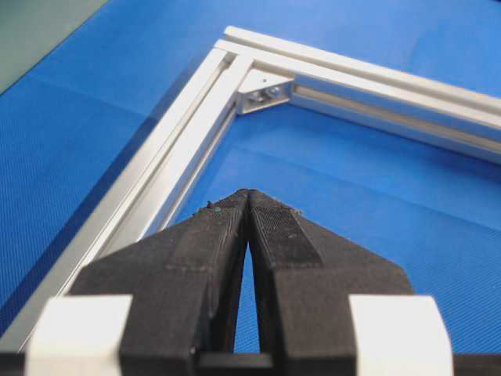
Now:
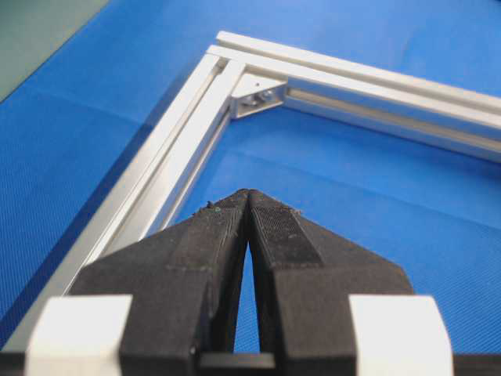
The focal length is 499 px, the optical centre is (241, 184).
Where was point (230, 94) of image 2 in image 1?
[237, 89]
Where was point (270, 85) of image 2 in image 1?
[277, 82]
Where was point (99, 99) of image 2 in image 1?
[103, 92]
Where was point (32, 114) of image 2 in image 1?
[35, 106]
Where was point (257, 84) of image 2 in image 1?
[264, 81]
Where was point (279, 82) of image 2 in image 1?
[286, 79]
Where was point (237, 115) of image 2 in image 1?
[243, 111]
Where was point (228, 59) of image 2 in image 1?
[235, 54]
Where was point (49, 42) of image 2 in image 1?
[54, 34]
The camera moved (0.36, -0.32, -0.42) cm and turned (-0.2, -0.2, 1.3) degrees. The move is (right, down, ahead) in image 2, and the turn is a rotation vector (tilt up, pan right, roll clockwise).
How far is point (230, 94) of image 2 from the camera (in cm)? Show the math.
In image 1: (237, 89)
Lens distortion: small
Without the rotation = (237, 89) rotated by (0.2, 0.2, -1.3) degrees = (237, 87)
Parallax in x = 237 - 230 = 7 px, too small to triangulate
Depth by eye ~ 31.4 cm
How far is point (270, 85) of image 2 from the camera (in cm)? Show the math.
In image 1: (277, 82)
Lens distortion: small
Without the rotation = (277, 82) rotated by (0.2, 0.2, -1.3) degrees = (276, 79)
Parallax in x = 276 - 270 = 6 px, too small to triangulate
Depth by eye ~ 32.4 cm
